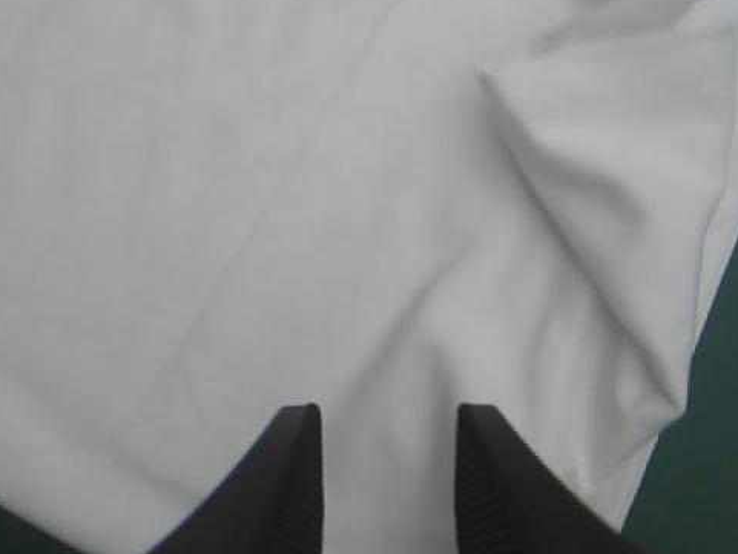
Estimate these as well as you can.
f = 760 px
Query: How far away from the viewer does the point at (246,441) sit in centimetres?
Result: 26.1 cm
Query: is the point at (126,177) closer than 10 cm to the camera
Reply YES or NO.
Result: NO
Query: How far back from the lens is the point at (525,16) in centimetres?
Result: 26.8 cm
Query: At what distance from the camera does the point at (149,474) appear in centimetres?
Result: 26.5 cm
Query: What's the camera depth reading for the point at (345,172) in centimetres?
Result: 26.9 cm
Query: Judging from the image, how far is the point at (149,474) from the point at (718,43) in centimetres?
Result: 24.5 cm
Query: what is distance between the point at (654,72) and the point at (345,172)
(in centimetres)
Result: 11.2 cm
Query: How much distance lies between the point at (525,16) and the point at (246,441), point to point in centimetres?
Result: 17.8 cm
